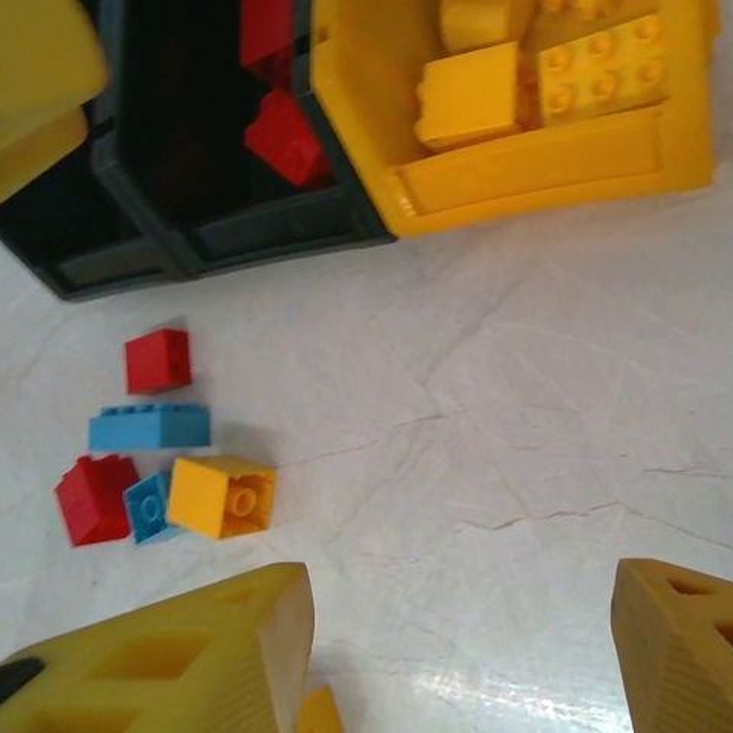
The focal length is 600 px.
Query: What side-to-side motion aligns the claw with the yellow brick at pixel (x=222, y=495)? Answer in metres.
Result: left by 0.109
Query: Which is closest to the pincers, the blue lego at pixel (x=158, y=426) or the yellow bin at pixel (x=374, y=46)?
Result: yellow bin
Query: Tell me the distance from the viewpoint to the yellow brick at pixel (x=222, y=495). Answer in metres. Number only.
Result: 0.279
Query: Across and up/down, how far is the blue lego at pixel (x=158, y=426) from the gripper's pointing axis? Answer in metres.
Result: left by 0.152 and down by 0.089
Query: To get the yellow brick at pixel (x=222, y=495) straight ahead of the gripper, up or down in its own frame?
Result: down
